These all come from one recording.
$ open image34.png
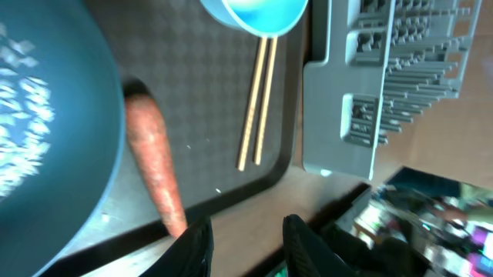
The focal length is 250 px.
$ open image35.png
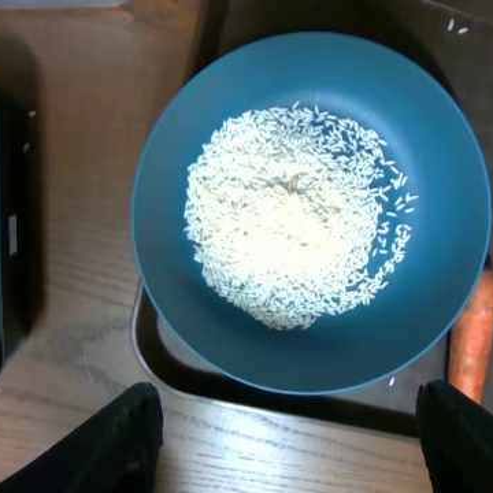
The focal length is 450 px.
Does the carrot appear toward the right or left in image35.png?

right

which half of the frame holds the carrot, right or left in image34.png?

left

